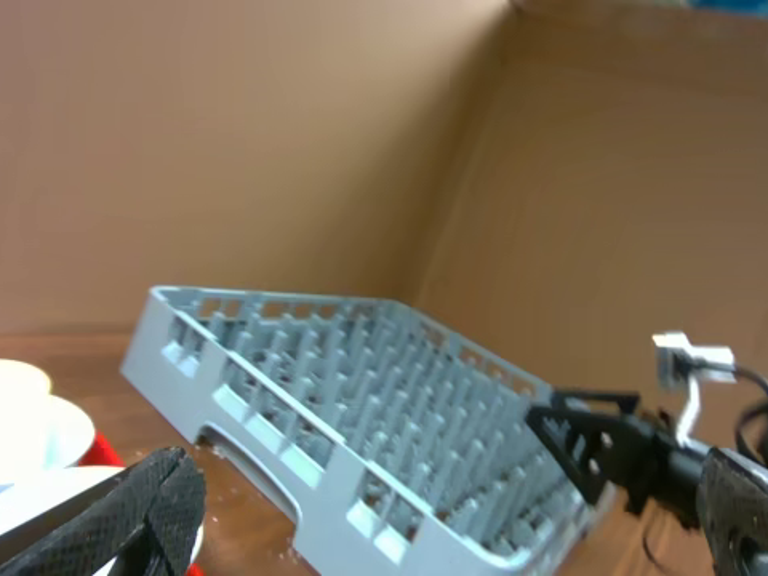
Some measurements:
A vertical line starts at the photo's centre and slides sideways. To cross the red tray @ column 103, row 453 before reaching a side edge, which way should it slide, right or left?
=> left
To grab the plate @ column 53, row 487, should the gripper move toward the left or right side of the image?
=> left
